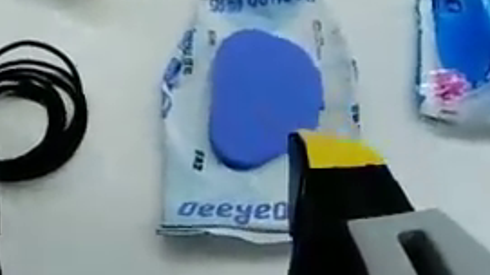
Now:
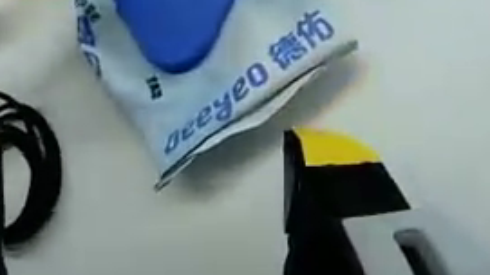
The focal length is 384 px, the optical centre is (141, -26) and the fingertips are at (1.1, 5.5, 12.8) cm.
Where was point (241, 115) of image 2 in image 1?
[254, 229]
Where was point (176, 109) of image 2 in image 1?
[205, 188]
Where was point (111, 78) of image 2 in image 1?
[169, 125]
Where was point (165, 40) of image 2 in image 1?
[229, 133]
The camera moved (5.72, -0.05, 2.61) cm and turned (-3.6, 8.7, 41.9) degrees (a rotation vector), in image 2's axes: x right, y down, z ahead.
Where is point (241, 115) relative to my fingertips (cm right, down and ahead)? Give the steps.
Same point in image 1: (254, 229)
Lens distortion: too large to triangulate
Depth by eye ≈ 14.5 cm
Right of the camera ≈ 4.1 cm
Down from the camera ≈ 5.8 cm
Offset = (right, down, depth) - fingertips = (4.1, 5.8, 14.5) - (1.1, 5.5, 12.8) = (3.0, 0.3, 1.7) cm
Would the fingertips close on that exact spot? no
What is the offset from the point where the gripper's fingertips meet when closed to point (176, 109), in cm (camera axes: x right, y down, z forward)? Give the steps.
Same point in image 1: (205, 188)
Lens distortion: too large to triangulate
Depth by eye ≈ 17.7 cm
Right of the camera ≈ 1.7 cm
Down from the camera ≈ 6.6 cm
Offset = (right, down, depth) - fingertips = (1.7, 6.6, 17.7) - (1.1, 5.5, 12.8) = (0.6, 1.1, 4.9) cm
Would the fingertips close on that exact spot? no
